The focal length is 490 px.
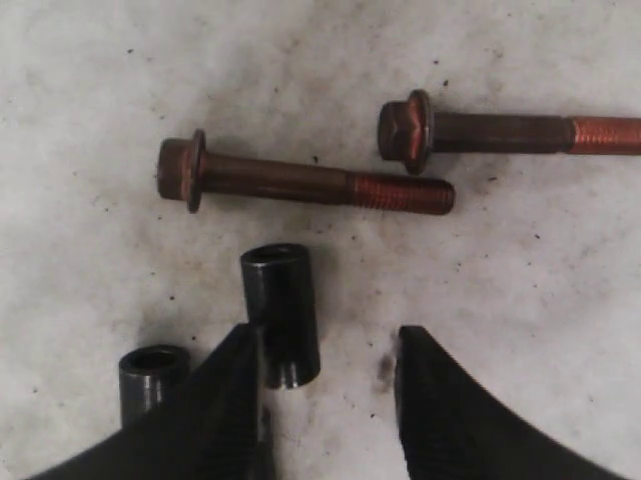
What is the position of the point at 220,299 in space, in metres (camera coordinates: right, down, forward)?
(-0.027, 0.022, 0.135)

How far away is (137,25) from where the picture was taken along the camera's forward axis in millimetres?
121

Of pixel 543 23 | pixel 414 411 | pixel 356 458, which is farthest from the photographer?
pixel 356 458

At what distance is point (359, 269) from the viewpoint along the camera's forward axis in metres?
0.135

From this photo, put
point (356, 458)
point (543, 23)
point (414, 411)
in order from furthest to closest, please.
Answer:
point (356, 458), point (543, 23), point (414, 411)

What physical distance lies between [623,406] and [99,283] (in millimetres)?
154

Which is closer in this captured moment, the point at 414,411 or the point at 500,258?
the point at 414,411

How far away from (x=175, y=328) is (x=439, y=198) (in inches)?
3.11

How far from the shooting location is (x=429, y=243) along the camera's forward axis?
13.5cm

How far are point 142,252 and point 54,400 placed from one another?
50 millimetres

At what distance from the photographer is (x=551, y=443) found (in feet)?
0.230

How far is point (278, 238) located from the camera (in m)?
0.133

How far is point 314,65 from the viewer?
0.408ft

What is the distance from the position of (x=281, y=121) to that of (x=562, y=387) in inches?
4.36

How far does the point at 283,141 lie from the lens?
0.419 ft

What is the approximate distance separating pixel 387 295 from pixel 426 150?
45mm

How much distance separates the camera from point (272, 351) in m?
0.123

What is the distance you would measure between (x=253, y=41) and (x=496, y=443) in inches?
3.97

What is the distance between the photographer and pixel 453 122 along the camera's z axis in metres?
0.118

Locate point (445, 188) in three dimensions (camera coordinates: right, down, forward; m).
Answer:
(0.032, -0.008, 0.126)

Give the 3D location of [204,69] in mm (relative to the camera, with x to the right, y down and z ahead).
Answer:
(-29, -37, 123)

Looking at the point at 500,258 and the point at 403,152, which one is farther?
the point at 500,258

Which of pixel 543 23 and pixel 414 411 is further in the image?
pixel 543 23
